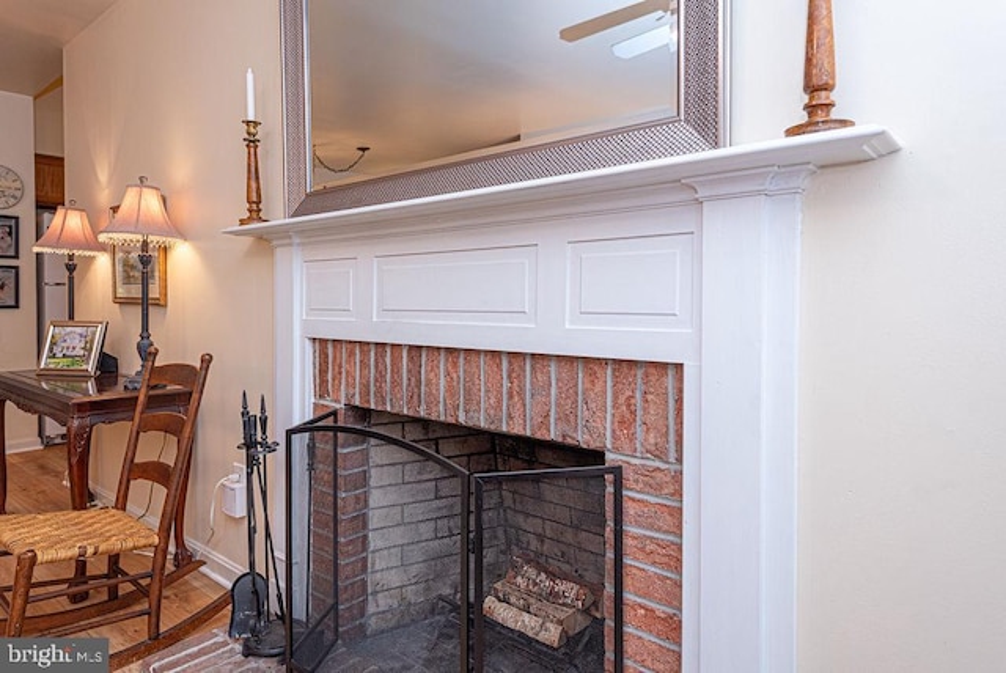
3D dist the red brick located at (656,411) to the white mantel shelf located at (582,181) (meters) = 0.50
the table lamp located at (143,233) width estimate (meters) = 0.33
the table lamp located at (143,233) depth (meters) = 3.28
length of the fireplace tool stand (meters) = 0.79
